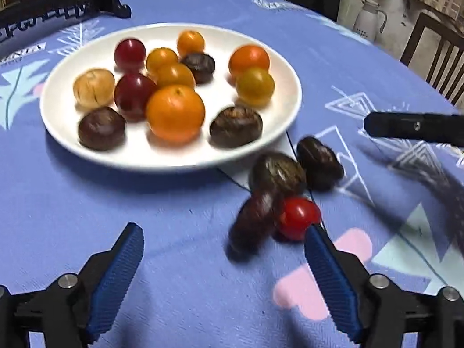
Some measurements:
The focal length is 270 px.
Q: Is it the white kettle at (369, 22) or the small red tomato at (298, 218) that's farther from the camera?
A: the white kettle
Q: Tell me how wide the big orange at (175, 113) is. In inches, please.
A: about 1.8 in
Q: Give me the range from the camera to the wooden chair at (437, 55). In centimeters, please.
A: about 59.5 cm
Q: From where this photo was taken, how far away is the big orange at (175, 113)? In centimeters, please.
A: about 19.2 cm
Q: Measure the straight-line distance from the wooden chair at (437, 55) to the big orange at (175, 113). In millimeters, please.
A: about 862 mm
